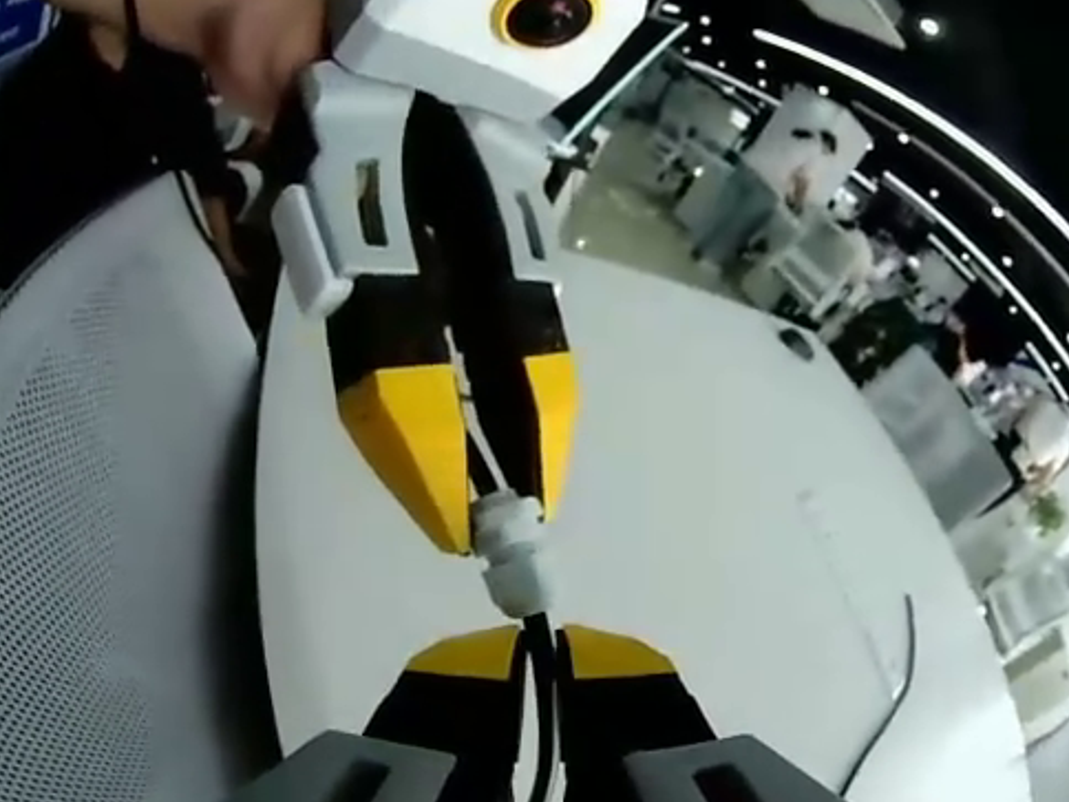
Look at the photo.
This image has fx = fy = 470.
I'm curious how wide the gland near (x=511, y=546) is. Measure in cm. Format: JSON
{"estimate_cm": 1.6}

